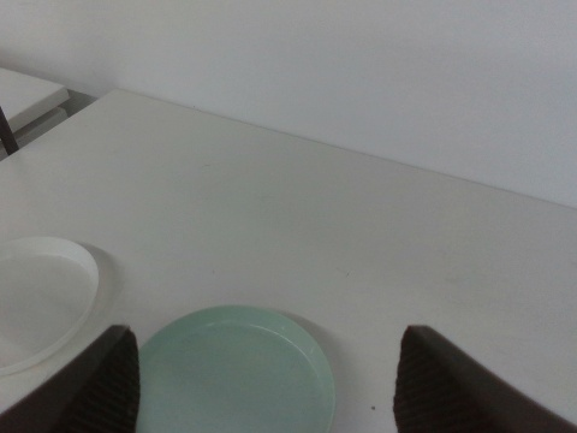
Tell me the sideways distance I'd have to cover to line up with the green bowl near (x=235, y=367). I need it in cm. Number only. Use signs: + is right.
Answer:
-1.3
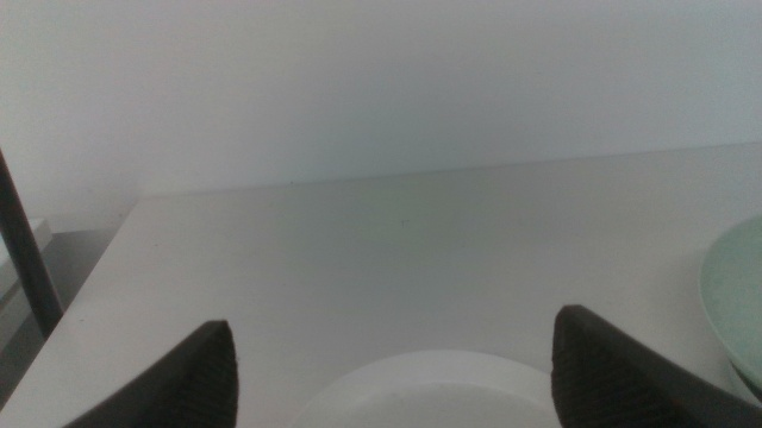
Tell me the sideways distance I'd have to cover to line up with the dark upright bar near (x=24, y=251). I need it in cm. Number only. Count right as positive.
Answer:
-27.2
